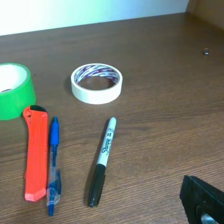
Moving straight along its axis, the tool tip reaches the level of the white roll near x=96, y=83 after 301 millimeters.
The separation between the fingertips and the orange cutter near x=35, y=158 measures 175 millimeters.
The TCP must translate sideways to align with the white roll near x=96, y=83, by 17 millimeters right.
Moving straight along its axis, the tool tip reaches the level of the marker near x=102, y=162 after 129 millimeters.
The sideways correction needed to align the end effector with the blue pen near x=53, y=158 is 43 millimeters left.
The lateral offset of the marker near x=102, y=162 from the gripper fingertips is 19 millimeters right.
